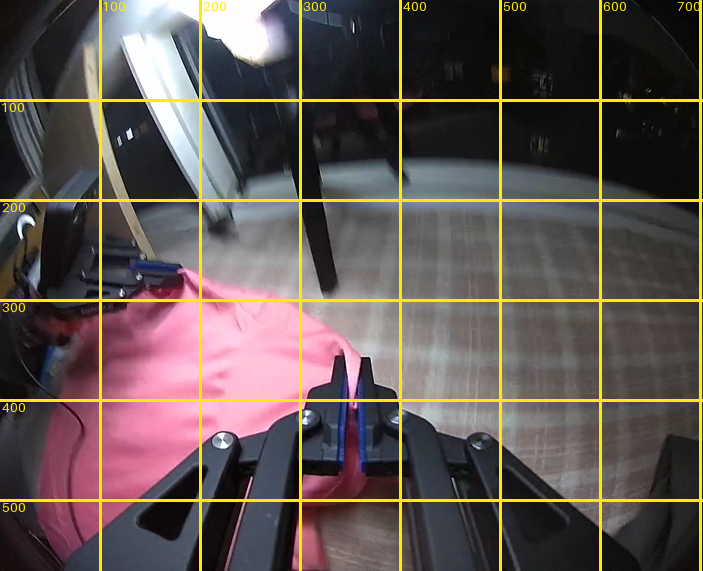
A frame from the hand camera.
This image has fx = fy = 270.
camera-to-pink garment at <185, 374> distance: 8 inches
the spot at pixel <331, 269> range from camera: 9 inches
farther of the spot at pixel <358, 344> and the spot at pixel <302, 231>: the spot at pixel <302, 231>
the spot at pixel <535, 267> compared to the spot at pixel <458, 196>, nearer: the spot at pixel <535, 267>
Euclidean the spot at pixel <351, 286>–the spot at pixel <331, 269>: 1 inch
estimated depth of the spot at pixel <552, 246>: 8 inches
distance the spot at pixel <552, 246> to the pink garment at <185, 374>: 14 inches
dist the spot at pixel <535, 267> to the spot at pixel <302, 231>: 10 inches
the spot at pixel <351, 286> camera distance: 9 inches
